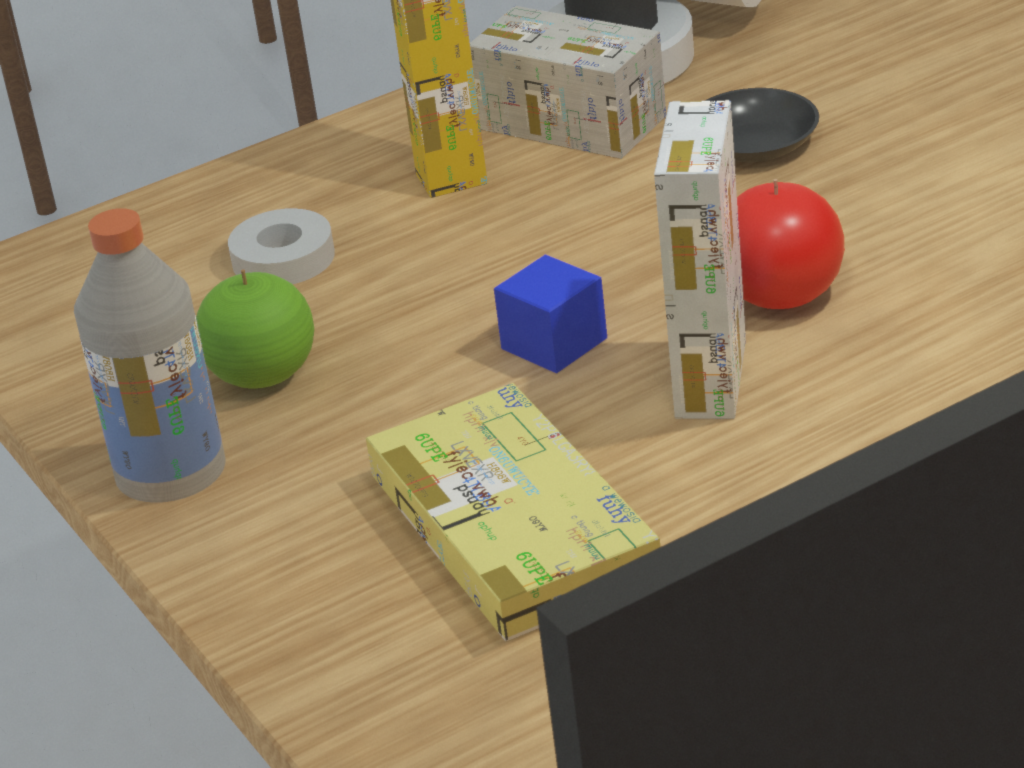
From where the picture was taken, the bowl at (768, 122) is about 1.82 meters away.
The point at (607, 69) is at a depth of 1.78 meters.
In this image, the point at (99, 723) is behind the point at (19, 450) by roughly 0.98 meters.
